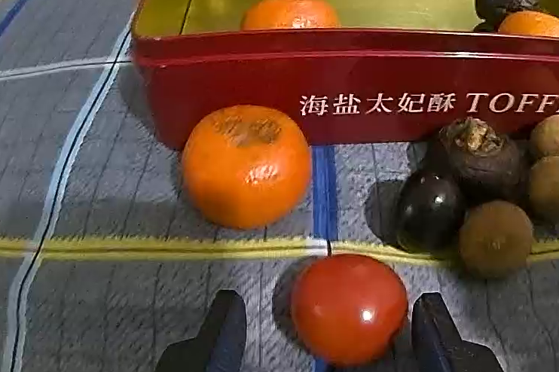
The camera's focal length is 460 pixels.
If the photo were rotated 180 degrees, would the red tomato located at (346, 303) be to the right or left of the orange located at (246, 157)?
left
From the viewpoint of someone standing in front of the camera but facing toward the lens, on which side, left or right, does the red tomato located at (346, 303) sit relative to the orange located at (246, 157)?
left
